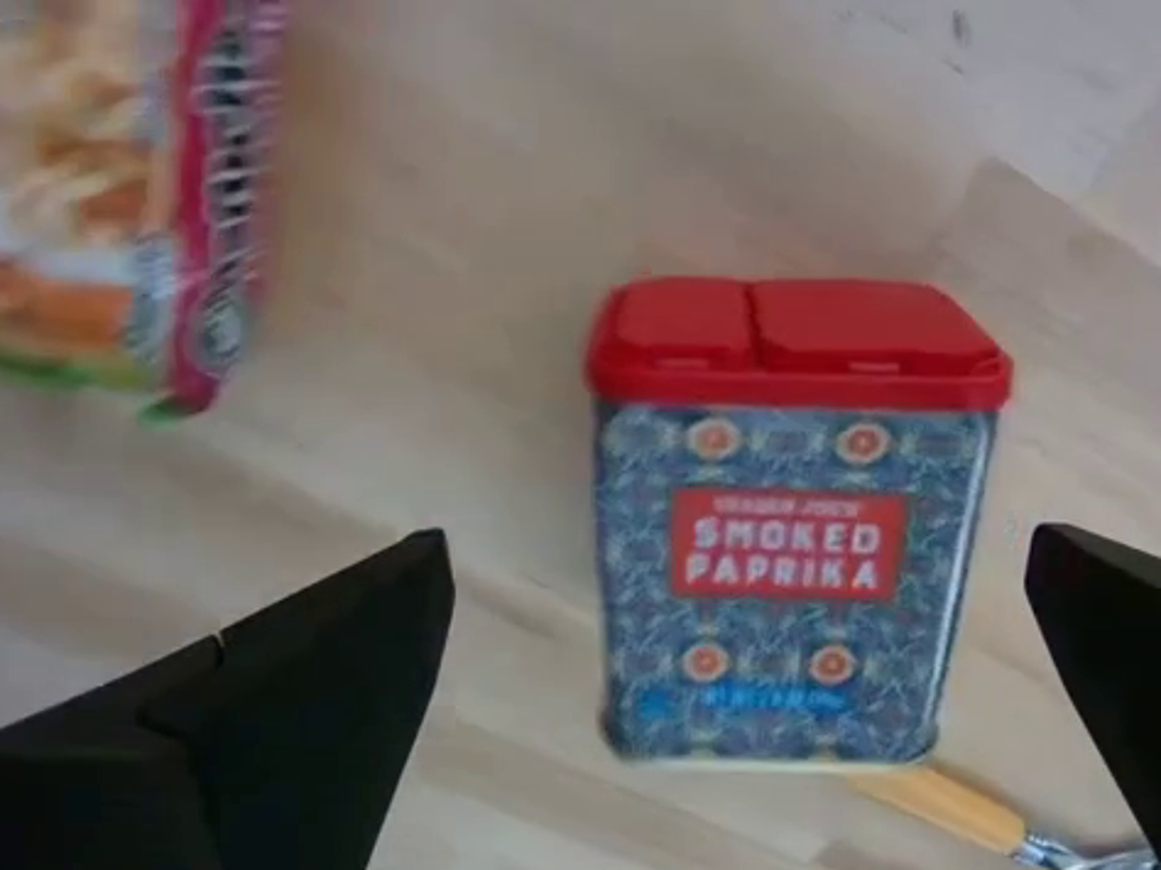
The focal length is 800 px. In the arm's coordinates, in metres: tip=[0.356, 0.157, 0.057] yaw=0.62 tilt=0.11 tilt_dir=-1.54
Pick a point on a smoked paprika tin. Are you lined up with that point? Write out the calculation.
Smoked paprika tin: at (794, 513)
Spot straight below the gripper: (761, 503)
Error right in the picture ≈ 0.005 m
Error up in the picture ≈ -0.001 m
Picture right, in the arm's axes = (cos(yaw), sin(yaw)) = (cos(0.62), sin(0.62)) = (0.814, 0.581)
Picture up, in the arm's axes = (-sin(yaw), cos(yaw)) = (-0.581, 0.814)
Move = error right × picture right + error up × picture up = 0.005 × (0.814, 0.581) + (-0.001) × (-0.581, 0.814) = (0.005, 0.002) m
Goal = tip + move = (0.356, 0.157) + (0.005, 0.002) = (0.361, 0.159) m
Length of the move = √(0.005² + 0.002²) = 0.005 m
Lined up (within 0.02 m)? 0.005 < 0.02, so yes
